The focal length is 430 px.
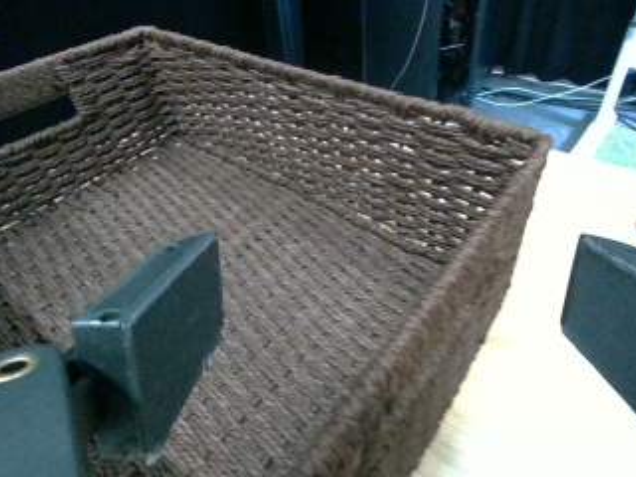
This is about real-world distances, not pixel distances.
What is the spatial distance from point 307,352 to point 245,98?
0.710 feet

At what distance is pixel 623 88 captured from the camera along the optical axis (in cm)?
169.6

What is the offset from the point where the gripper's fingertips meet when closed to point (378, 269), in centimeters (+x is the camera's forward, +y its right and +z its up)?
(20.0, 2.7, -1.6)

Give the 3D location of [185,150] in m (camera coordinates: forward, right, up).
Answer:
(0.464, -0.137, 0.093)

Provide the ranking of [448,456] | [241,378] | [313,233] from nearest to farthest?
[448,456] → [241,378] → [313,233]

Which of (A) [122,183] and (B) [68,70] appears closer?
(B) [68,70]

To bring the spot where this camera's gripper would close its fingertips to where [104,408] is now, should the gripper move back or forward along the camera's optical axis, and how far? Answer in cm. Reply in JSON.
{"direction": "back", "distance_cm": 4.6}

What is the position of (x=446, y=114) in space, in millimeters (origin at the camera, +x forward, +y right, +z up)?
(247, 75, 73)

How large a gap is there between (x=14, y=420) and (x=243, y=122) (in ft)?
1.174

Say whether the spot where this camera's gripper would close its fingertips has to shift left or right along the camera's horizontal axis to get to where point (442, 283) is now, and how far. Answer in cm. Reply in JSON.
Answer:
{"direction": "right", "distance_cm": 2.6}

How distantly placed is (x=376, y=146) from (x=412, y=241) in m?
0.077

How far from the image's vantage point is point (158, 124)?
453mm

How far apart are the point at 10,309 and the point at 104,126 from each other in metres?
0.180

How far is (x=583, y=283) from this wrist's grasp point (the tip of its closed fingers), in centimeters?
4.6

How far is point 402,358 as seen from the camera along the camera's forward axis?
0.127m

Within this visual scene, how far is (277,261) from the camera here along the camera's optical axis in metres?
0.329

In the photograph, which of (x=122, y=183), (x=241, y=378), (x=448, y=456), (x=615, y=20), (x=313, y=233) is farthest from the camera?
(x=615, y=20)

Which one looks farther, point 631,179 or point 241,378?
point 631,179

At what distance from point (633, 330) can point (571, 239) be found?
0.294 metres

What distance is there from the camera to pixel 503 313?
0.281 meters

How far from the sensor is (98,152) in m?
0.416

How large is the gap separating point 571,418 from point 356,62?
1441mm

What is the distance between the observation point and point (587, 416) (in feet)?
0.733

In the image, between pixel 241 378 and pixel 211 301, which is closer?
pixel 211 301

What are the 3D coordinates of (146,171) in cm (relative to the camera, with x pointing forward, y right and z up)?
(43.8, -16.8, 6.6)

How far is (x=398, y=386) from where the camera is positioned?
0.420 feet

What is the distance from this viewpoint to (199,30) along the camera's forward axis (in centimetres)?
131.7
